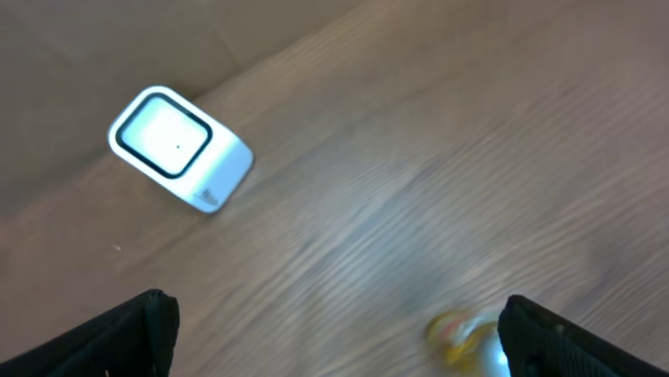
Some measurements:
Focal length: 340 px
Query: Say the depth of the spot at pixel (584, 264). I need it in centimetres.
Result: 33.8
Query: Taking the spot at pixel (64, 25) as the closer one, how much farther is the spot at pixel (452, 111)? I need it in centimetres.
Result: 9.1
Query: If I'm looking through this camera, how far away is the spot at pixel (151, 124)? I need it in centimetres.
Result: 35.6
